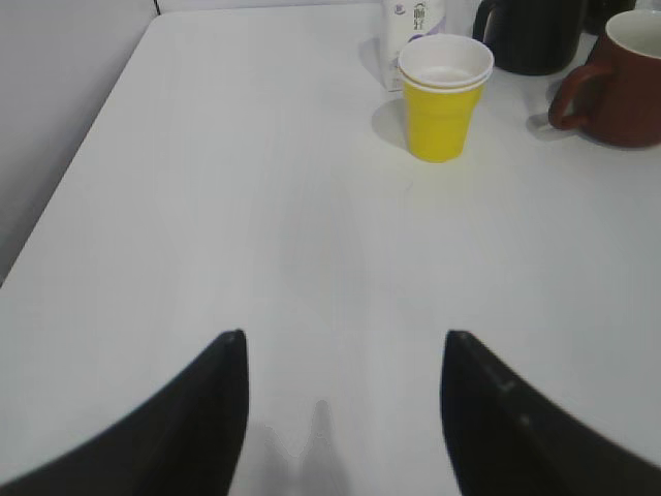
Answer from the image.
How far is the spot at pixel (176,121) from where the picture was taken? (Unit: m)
Roughly 0.492 m from the viewpoint.
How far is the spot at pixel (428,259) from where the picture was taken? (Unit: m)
Roughly 0.360 m from the viewpoint.
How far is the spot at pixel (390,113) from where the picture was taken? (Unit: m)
Roughly 0.483 m from the viewpoint.
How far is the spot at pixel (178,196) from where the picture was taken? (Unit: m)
Roughly 0.420 m from the viewpoint.
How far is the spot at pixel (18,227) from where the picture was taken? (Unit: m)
Roughly 0.453 m from the viewpoint.
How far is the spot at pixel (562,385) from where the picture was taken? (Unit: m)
Roughly 0.293 m from the viewpoint.
